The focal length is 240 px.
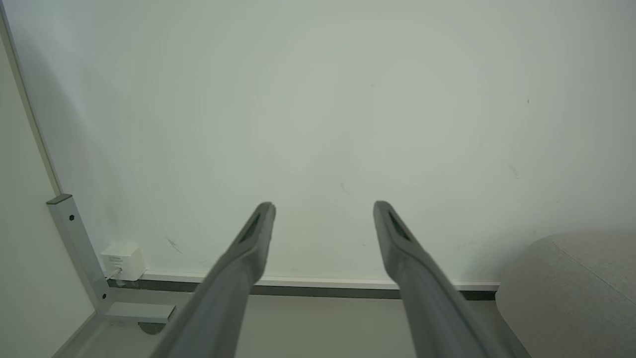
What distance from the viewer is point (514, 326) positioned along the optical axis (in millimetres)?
547

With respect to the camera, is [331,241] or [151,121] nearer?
[151,121]

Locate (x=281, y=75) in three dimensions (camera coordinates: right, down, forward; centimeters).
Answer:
(-7.7, -24.5, 52.3)

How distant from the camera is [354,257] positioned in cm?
70.7

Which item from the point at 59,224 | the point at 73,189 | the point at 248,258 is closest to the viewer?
the point at 248,258

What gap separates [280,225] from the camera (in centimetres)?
66.5

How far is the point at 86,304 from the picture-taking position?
0.55 metres

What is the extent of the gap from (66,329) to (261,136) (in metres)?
0.61

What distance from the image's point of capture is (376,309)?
725 millimetres

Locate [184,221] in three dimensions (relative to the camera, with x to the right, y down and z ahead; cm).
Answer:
(-36.6, 8.9, 66.2)

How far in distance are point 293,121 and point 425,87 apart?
30.0 cm

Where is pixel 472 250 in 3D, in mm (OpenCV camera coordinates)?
(451, 180, 696)

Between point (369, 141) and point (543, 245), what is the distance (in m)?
0.46

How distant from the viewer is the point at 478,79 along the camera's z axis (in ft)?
1.71

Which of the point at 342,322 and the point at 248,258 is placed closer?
the point at 248,258

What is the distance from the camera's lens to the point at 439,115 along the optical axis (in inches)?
21.70

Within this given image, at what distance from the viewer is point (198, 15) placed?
0.48 metres

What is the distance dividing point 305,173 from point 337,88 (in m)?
0.21

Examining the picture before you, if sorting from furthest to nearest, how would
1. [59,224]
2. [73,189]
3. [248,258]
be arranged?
[73,189] → [59,224] → [248,258]

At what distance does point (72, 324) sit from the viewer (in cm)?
51.2

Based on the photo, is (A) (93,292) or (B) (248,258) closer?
(B) (248,258)

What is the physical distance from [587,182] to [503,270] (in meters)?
0.33

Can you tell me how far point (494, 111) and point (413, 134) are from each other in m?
0.19
